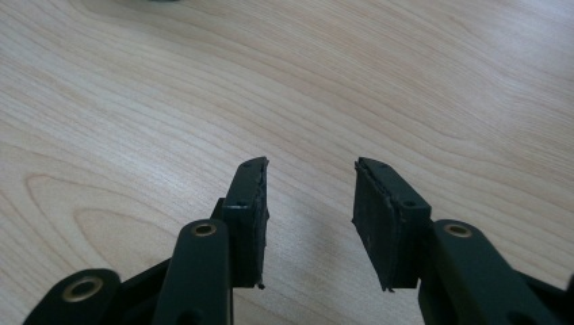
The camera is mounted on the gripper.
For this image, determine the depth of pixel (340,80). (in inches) 6.6 inches, roughly.
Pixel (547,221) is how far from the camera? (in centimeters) Depth: 14.1 centimeters.
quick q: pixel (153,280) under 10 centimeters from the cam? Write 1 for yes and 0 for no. 1
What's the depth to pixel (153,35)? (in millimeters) About 170 millimeters from the camera.
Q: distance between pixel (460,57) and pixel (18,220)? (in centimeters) I'd say 24.7 centimeters.
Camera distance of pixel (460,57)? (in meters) Looks like 0.186 meters.
